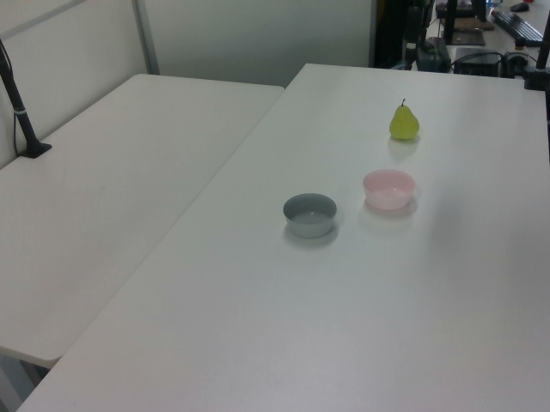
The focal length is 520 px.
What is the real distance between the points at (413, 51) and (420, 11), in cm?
7.7
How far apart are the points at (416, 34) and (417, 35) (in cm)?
0.2
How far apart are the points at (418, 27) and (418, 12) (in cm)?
2.5
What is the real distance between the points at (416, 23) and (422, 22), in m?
0.049
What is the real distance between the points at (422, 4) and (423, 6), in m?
0.004
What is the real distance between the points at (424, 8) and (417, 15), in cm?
3.6
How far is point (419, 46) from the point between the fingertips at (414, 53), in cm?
4.3
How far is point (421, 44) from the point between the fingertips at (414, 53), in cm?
4.4
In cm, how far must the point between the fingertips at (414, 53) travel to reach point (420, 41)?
4.5
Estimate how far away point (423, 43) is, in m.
1.090
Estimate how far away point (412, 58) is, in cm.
101.7
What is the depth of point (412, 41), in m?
0.984
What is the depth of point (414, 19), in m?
0.964
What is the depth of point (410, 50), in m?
1.009
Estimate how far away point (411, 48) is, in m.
1.009
